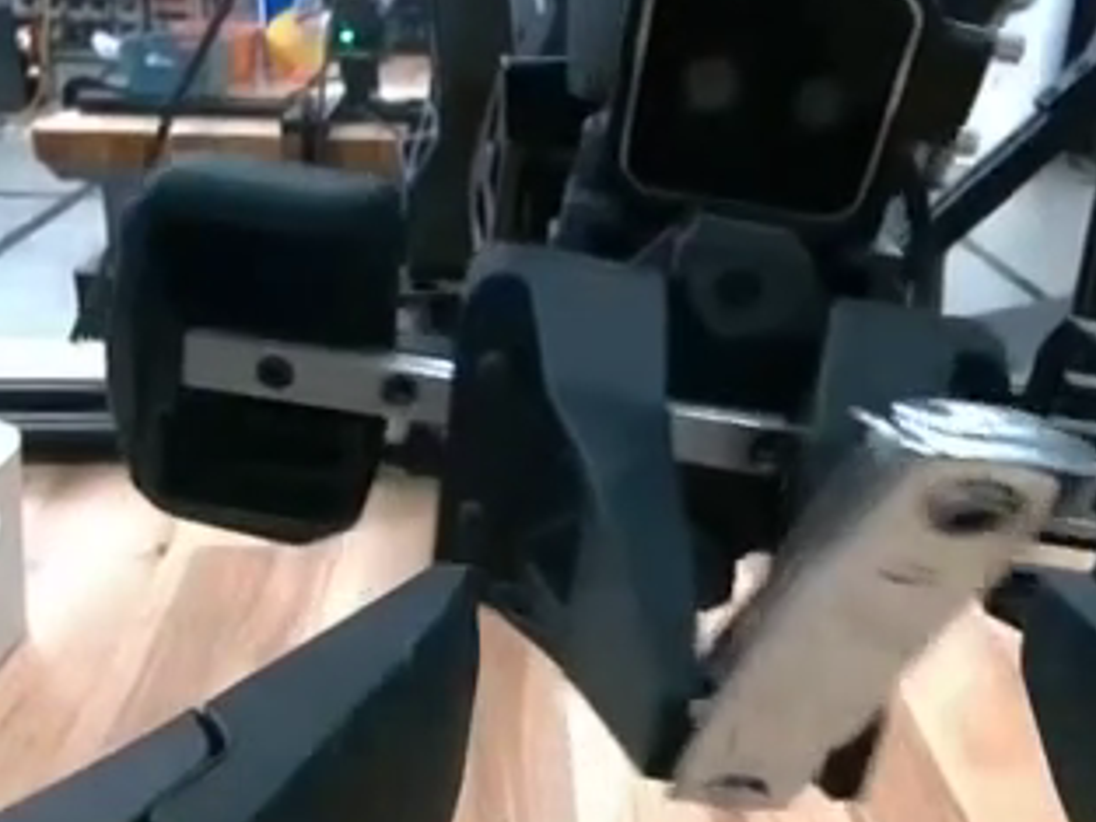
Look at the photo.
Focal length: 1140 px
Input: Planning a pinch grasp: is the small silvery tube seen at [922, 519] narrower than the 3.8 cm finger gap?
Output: Yep
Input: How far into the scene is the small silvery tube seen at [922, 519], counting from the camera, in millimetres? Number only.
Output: 97
